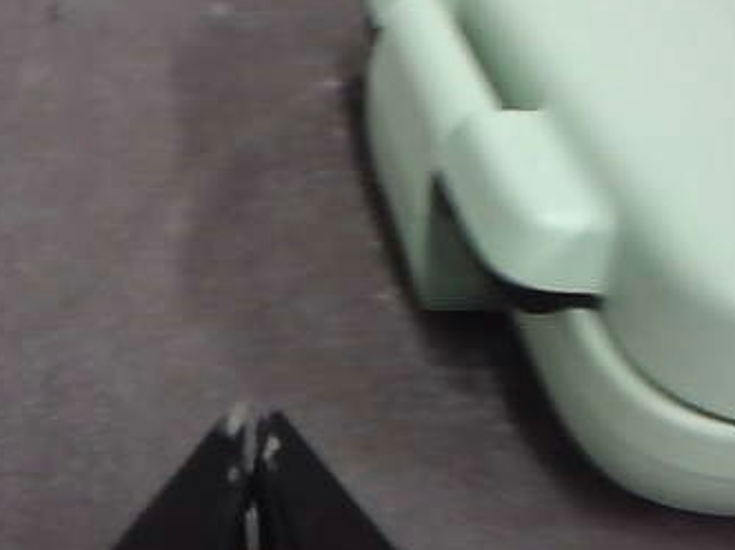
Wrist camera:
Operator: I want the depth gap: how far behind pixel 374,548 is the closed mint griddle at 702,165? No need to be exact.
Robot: Around 15 centimetres.
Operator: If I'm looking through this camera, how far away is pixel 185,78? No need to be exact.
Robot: Around 40 centimetres.
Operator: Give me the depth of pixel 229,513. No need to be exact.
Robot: Around 10 centimetres.
